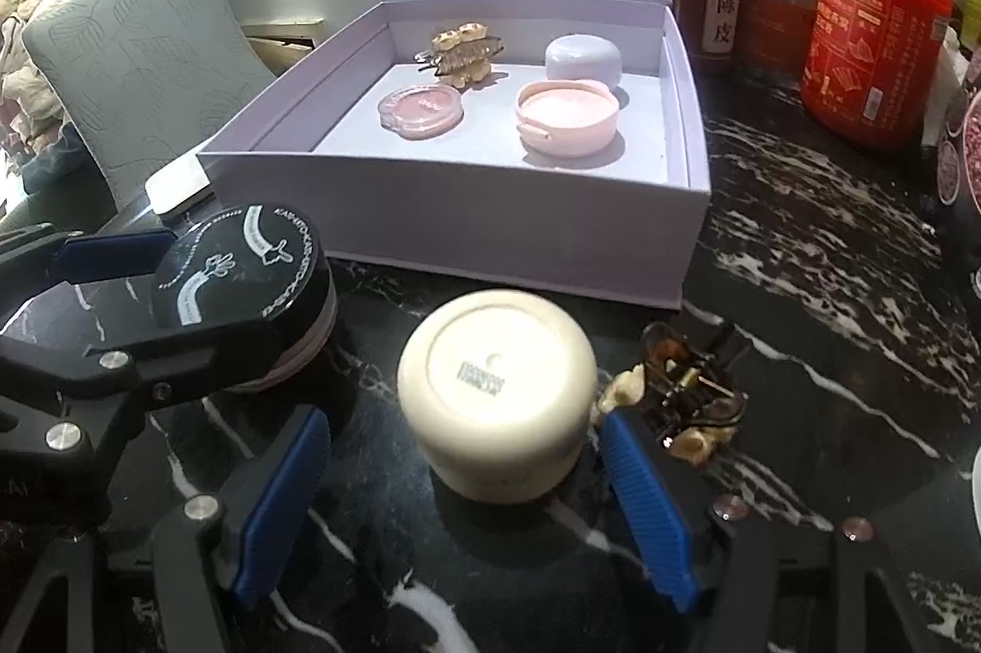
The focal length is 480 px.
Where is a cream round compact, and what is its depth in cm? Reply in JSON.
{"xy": [500, 372], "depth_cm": 11.8}
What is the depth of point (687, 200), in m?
0.14
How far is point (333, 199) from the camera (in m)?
0.19
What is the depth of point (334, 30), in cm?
81.6
